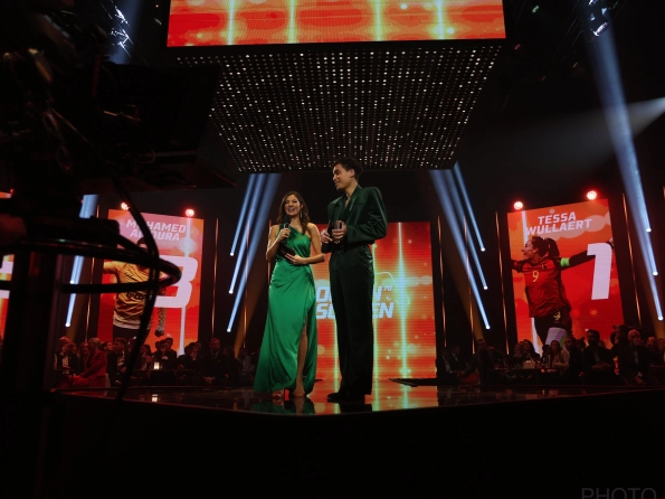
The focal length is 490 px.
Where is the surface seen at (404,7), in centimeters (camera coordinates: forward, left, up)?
(442, -66, 222)

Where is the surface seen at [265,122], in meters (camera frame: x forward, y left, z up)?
(6.08, 0.84, 1.59)

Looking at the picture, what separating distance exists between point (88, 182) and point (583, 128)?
12.2 m

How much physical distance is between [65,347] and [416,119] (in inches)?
272

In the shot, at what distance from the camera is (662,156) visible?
10.3 metres

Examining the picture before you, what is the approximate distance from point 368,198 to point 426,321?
917 cm

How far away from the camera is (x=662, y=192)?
10.3 metres

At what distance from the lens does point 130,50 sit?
8.30 meters

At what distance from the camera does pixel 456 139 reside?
660cm

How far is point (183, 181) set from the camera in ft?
4.21

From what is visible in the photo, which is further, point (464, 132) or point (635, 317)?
point (635, 317)

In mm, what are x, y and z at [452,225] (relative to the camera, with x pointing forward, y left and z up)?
(12580, -3099, 621)

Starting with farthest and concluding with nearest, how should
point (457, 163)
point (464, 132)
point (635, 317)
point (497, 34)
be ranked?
point (457, 163) > point (635, 317) > point (464, 132) > point (497, 34)

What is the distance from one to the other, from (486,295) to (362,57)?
8901 mm

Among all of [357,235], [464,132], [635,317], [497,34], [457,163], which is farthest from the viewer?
[457,163]

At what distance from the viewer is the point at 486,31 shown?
14.4 ft

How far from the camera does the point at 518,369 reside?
8.53m

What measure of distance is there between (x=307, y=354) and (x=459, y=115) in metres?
3.60

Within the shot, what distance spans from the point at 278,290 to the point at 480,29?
2967mm

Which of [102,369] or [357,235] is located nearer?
[357,235]

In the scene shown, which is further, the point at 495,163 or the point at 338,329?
the point at 495,163

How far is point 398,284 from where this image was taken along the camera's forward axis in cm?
1230

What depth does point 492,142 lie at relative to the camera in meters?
12.4
